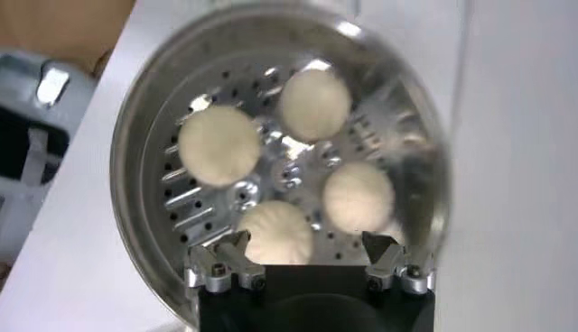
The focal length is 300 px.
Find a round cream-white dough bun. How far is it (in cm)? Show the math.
Location: (219, 143)
Edge pixels: (181, 160), (257, 131)
Span in pixels = sqrt((257 - 181)^2 + (160 - 131)^2) = 81 px
Real span ≈ 7.4 cm
Depth = focal length * real span / span in pixels = 300 * 7.4 / 81 = 27.4 cm
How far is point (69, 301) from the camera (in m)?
0.363
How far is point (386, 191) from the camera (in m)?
0.283
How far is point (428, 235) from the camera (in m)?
0.260
